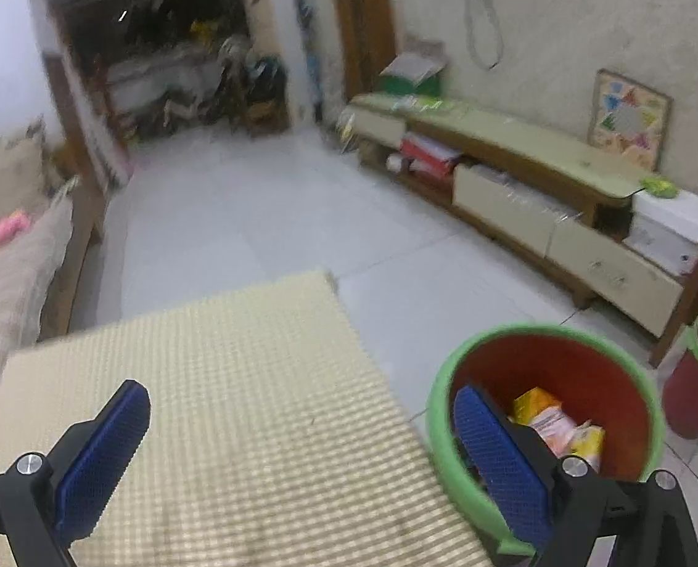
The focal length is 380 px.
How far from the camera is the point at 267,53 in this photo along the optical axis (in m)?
2.805

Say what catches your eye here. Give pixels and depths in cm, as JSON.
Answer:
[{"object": "long TV cabinet", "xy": [536, 193], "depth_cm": 115.1}]

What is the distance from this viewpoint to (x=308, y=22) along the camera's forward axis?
8.718 feet

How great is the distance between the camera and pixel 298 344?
17.63 inches

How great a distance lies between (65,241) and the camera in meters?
1.098

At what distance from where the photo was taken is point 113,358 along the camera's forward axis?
0.435m

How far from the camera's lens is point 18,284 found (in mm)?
736

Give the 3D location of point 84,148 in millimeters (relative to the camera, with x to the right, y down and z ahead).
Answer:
(-1634, -863, 1854)

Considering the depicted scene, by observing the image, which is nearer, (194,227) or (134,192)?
(194,227)

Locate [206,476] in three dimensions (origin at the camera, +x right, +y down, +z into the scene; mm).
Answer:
(-129, 184, 307)

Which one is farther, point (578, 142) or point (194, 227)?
point (194, 227)

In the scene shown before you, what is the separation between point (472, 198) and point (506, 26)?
0.808 metres

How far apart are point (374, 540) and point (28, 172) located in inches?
71.15

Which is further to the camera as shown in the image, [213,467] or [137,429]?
[213,467]

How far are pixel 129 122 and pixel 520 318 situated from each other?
4366 millimetres

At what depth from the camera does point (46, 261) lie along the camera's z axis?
901 mm

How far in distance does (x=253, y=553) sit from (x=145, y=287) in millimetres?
1369

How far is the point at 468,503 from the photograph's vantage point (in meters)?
0.253
